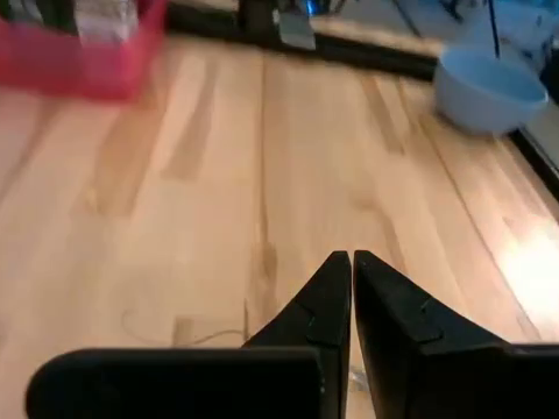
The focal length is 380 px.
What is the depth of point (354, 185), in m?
0.38
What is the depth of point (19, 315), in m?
0.22
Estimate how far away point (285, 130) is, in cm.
41.5
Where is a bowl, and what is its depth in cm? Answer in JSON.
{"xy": [496, 82], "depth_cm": 53.9}
